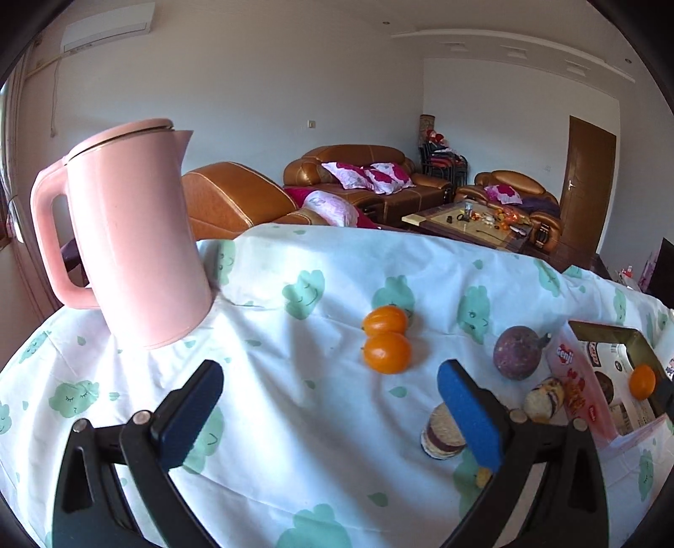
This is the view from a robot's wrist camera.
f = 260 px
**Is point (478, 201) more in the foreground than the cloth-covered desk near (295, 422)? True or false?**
false

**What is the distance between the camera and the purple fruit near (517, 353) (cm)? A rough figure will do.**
around 17 centimeters

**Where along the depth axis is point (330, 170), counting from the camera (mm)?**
around 2252 millimeters

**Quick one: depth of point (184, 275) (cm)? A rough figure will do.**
around 23 centimeters

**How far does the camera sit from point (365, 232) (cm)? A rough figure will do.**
around 29 centimeters

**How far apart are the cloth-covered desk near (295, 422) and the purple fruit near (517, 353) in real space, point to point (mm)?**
around 182 millimeters

